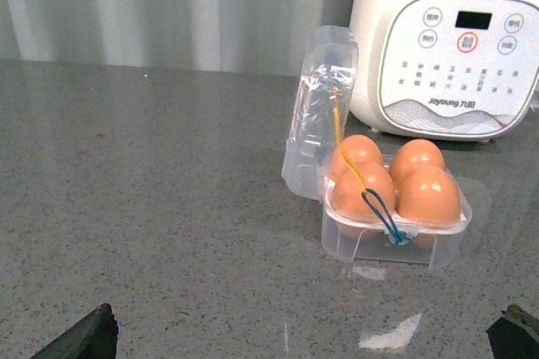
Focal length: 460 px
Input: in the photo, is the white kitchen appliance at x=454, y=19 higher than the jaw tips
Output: Yep
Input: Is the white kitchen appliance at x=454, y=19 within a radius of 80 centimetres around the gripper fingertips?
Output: Yep
